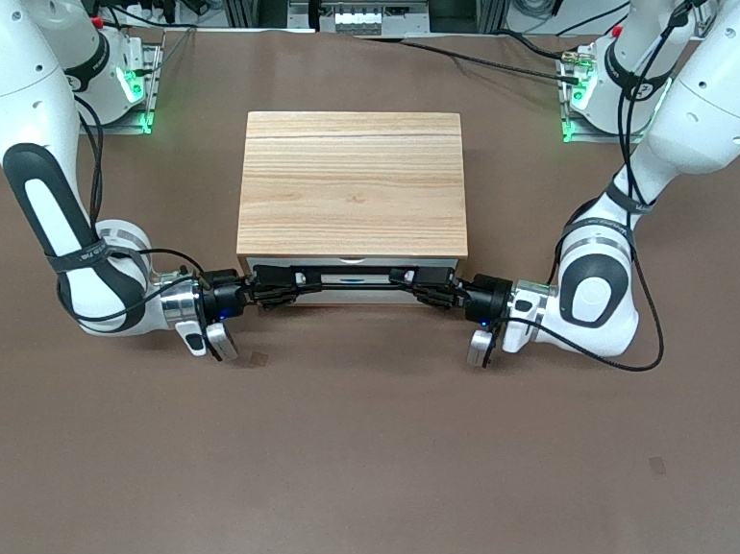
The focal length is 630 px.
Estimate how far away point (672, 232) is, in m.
1.188
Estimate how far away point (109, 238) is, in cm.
84.6
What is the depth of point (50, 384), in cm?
109.2
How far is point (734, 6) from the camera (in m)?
0.641
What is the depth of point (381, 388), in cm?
109.1
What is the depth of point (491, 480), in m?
1.041
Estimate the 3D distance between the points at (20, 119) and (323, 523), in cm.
70.5
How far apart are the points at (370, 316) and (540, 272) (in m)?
0.329
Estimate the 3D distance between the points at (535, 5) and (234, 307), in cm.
192.9
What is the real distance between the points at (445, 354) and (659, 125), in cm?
51.3
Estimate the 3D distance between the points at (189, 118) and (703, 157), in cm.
96.0
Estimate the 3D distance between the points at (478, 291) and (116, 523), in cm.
68.4
